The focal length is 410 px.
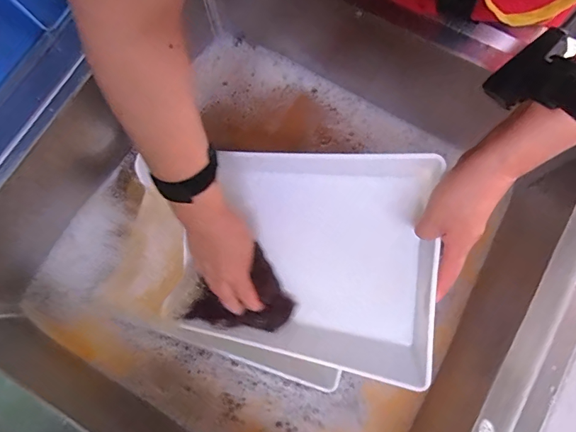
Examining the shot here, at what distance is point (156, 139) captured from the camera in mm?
346

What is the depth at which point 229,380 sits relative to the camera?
1.731 feet

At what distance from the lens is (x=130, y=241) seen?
0.58m

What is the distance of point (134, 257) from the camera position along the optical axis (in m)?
0.58

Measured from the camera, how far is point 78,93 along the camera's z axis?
1.491 ft

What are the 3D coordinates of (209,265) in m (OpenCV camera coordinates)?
(-0.092, 0.057, 0.482)

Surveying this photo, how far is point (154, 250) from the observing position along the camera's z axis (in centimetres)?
58.2

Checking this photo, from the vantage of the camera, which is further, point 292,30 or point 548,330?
point 292,30

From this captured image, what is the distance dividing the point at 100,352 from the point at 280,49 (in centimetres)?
50.7

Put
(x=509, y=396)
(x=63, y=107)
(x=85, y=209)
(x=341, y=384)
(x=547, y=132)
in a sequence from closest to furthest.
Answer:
(x=547, y=132)
(x=509, y=396)
(x=63, y=107)
(x=341, y=384)
(x=85, y=209)

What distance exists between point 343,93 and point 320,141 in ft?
0.28

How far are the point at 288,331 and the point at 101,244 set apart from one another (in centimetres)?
28.8

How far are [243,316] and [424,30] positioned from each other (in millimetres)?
410

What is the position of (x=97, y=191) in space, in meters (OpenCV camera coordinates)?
(-0.270, -0.035, 0.586)

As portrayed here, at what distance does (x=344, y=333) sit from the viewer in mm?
492

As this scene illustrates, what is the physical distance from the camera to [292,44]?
25.39 inches

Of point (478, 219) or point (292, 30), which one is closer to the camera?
point (478, 219)

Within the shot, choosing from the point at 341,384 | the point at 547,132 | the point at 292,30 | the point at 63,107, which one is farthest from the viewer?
the point at 292,30

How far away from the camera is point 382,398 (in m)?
0.52

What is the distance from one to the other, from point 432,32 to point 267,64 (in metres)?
0.26

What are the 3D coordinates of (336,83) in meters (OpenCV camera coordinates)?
(0.077, -0.210, 0.653)

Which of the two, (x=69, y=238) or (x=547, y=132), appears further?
(x=69, y=238)

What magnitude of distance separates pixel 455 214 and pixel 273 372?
31.1cm
